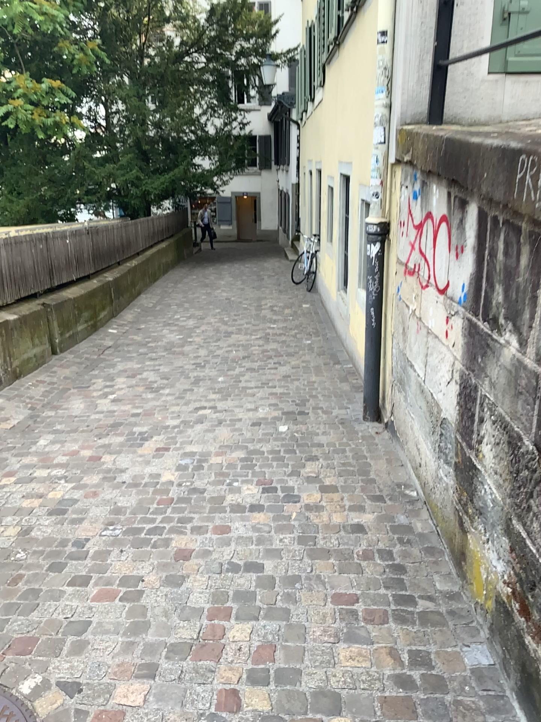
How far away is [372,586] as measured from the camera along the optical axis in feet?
7.93

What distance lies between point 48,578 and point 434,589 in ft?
5.22

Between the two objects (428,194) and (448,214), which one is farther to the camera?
(428,194)

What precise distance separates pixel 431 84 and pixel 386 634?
2.86 meters

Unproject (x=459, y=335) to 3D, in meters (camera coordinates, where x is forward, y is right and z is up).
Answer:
(2.43, 0.77, 0.07)

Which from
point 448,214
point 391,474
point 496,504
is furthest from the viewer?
point 391,474

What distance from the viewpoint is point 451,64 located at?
3.38m

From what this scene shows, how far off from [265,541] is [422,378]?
117 centimetres

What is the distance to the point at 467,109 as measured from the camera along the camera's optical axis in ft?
11.2

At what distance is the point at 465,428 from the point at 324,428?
181 centimetres

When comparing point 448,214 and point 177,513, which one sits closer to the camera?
point 448,214

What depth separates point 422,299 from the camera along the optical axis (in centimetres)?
317

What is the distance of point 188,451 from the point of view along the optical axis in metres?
3.84

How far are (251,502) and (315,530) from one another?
442 millimetres

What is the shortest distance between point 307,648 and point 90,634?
0.79 metres

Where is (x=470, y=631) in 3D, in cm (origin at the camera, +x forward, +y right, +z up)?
(211, 71, -98)

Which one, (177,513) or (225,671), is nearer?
(225,671)

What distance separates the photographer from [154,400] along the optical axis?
15.9 feet

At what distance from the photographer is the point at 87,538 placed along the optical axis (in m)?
2.83

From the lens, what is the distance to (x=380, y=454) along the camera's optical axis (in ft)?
12.0

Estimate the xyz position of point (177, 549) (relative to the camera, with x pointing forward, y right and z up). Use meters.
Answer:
(2.71, -0.42, -0.89)

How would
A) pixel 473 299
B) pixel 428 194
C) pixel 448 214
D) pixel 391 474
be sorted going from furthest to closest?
pixel 391 474
pixel 428 194
pixel 448 214
pixel 473 299

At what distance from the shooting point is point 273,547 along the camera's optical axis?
2711mm
